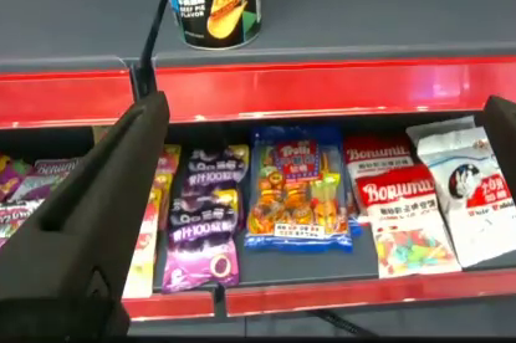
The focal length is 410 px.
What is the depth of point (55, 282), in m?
0.07
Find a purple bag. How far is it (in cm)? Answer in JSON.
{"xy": [205, 214], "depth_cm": 64.1}
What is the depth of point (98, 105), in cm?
29.2
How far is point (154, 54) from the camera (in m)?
0.29
